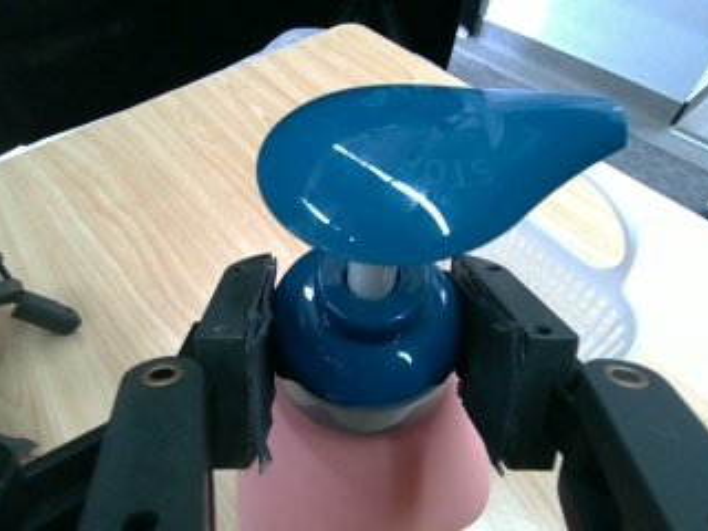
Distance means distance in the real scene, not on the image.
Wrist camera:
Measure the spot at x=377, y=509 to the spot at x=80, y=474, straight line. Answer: approximately 55mm
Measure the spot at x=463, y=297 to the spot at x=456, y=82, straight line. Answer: approximately 496mm
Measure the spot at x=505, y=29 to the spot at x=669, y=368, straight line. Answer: approximately 1698mm
